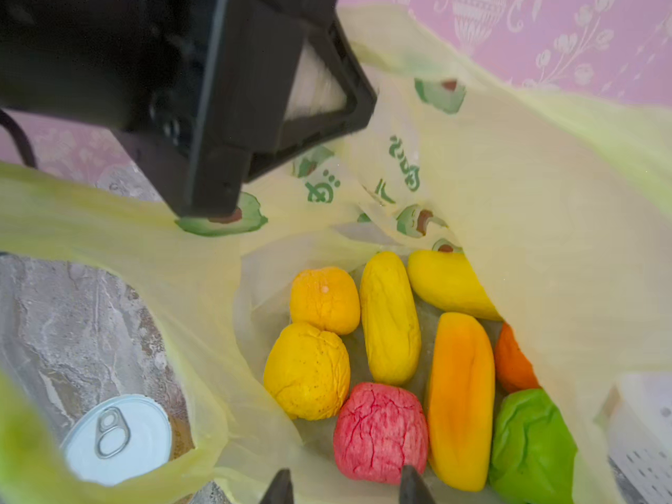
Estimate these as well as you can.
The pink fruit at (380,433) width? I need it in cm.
6.3 centimetres
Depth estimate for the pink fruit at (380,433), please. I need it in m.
0.229 metres
